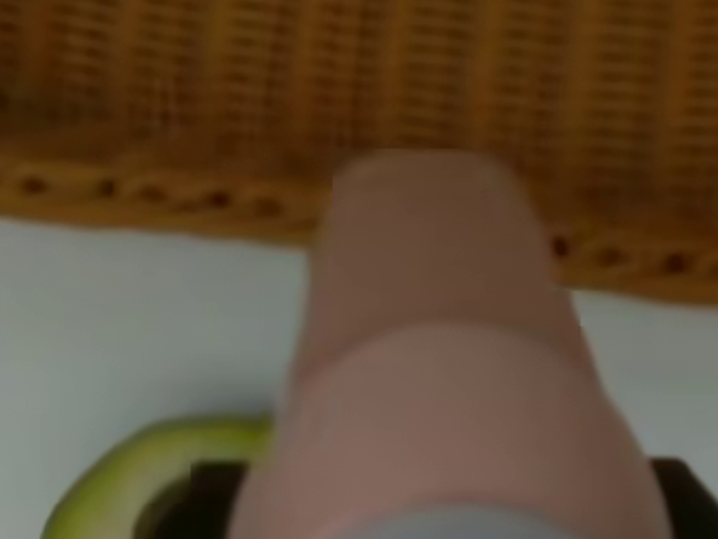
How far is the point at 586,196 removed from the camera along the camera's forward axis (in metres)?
0.342

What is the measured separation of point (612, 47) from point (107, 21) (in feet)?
0.443

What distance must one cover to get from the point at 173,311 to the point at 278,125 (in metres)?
0.057

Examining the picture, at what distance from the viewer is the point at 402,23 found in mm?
354

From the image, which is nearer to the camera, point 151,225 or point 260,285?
point 151,225

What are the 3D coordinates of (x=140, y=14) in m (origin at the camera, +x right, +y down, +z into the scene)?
(-0.059, -0.068, 0.358)

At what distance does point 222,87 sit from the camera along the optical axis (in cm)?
35.3

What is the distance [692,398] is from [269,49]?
14.5 centimetres

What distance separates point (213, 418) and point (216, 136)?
0.245 ft

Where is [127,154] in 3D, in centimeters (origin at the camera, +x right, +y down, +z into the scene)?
(-5.4, -2.7, 31.3)

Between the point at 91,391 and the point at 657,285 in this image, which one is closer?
the point at 657,285

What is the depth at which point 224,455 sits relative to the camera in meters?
0.317

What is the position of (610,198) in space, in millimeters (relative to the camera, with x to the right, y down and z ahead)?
(65, -18, 342)

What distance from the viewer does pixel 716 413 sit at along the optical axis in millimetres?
351

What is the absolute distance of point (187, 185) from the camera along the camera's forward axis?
0.959 feet

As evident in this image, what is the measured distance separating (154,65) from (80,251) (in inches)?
2.13

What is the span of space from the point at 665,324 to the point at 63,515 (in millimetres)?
160

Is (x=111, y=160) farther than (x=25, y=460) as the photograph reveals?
No

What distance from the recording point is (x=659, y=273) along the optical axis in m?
0.287

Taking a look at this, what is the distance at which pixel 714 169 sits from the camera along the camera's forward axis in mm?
344

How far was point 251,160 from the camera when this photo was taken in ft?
1.079
